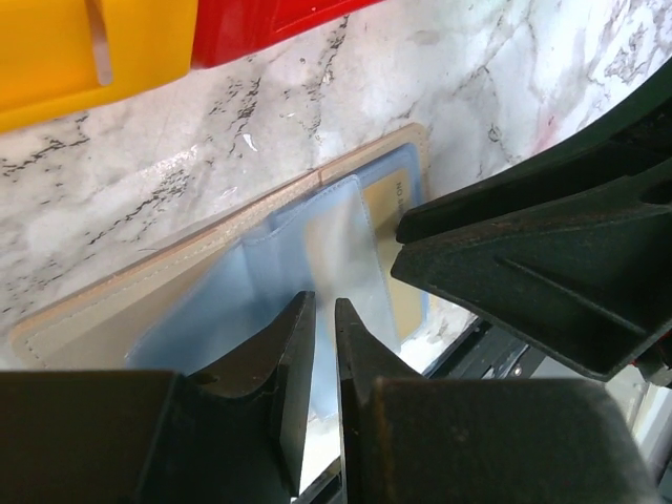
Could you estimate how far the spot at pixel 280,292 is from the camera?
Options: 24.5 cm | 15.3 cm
15.3 cm
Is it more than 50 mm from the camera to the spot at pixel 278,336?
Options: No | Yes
Yes
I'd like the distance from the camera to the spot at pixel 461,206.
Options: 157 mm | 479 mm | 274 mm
157 mm
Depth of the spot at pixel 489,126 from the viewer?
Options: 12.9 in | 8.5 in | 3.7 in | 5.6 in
8.5 in
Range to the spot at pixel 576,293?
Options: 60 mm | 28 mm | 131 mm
131 mm
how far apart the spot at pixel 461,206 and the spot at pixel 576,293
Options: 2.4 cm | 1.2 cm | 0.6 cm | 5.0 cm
5.0 cm
